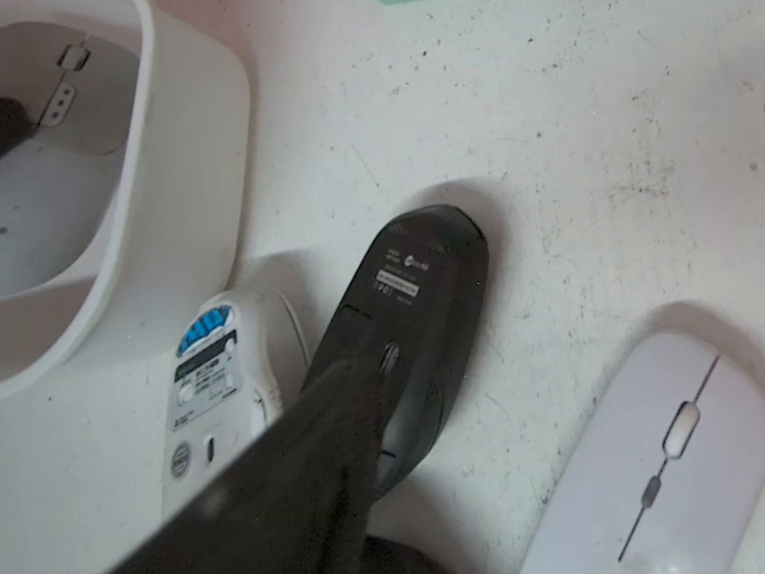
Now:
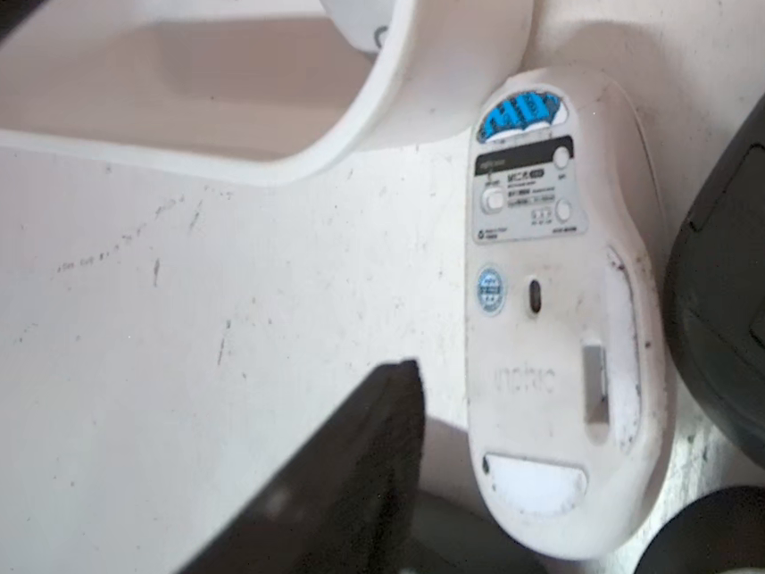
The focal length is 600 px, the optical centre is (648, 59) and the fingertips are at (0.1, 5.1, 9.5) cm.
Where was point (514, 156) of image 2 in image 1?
[200, 358]
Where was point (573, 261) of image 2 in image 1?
[233, 411]
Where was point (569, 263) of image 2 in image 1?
[231, 414]
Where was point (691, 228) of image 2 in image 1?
[311, 368]
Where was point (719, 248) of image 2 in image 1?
[320, 373]
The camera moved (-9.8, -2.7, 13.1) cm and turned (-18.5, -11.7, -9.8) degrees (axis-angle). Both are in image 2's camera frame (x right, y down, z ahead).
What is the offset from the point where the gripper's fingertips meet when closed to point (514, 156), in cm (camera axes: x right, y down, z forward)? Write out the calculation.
Same point in image 1: (200, 358)
Lens distortion: small
Without the rotation = (200, 358) rotated by (18.5, 11.7, 9.8) degrees = (372, 69)
Parallax in x = 372 - 514 = -142 px
Pixels from centre = 372 - 648 = -276 px
Depth = (focal length * move right - pixels from centre * move ahead) / parallax = (600 * (-9.8) - (-276) * 13.1) / (-142) = (-5880 - (-3615.6)) / (-142) = -2264.4 / (-142) = 15.9 cm
Right of the camera ≈ -3.6 cm
Down from the camera ≈ 2.4 cm
From the fingertips = (right, down, depth) - fingertips = (-3.6, 2.4, 15.9) - (0.1, 5.1, 9.5) = (-3.7, -2.7, 6.4) cm
Would the fingertips close on that exact spot? no
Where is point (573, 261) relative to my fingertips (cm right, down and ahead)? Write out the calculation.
Same point in image 1: (233, 411)
Lens distortion: small
Without the rotation = (233, 411) rotated by (18.5, 11.7, 9.8) degrees = (396, 114)
Parallax in x = 396 - 573 = -177 px
Pixels from centre = 396 - 648 = -252 px
Depth = (focal length * move right - pixels from centre * move ahead) / parallax = (600 * (-9.8) - (-252) * 13.1) / (-177) = (-5880 - (-3301.2)) / (-177) = -2578.8 / (-177) = 14.6 cm
Right of the camera ≈ -1.8 cm
Down from the camera ≈ 4.6 cm
From the fingertips = (right, down, depth) - fingertips = (-1.8, 4.6, 14.6) - (0.1, 5.1, 9.5) = (-1.9, -0.5, 5.1) cm
Would the fingertips close on that exact spot? no
